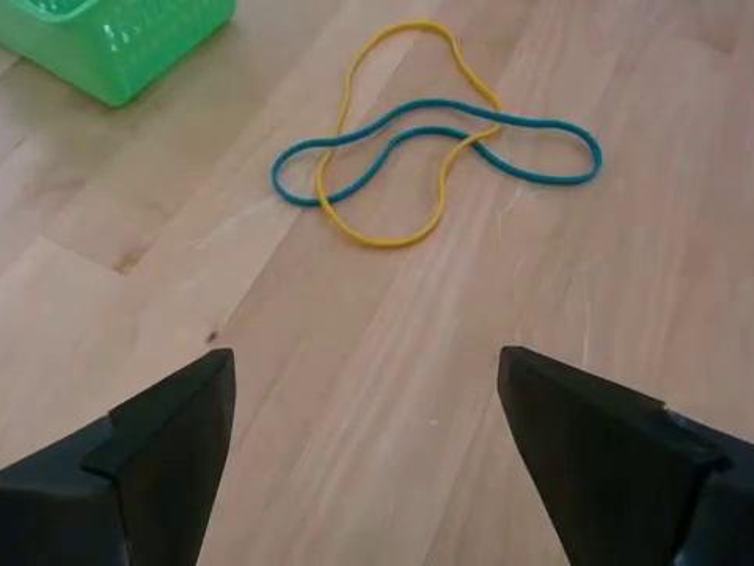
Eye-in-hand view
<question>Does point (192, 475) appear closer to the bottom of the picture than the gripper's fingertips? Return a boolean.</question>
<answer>True</answer>
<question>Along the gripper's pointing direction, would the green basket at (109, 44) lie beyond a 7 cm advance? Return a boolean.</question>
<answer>True</answer>
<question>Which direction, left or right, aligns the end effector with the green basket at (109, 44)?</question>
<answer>Left</answer>
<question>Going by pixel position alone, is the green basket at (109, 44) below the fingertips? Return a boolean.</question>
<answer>False</answer>
